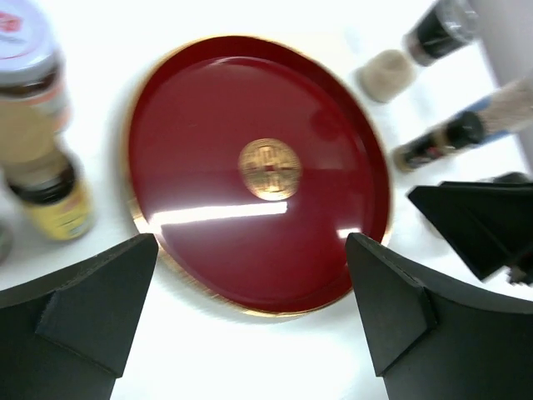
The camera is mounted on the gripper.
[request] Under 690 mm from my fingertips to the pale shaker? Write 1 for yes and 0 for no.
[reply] 1
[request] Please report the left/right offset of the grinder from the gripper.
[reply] 198 mm to the right, approximately.
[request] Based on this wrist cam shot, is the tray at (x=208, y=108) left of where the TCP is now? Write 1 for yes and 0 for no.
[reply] 1
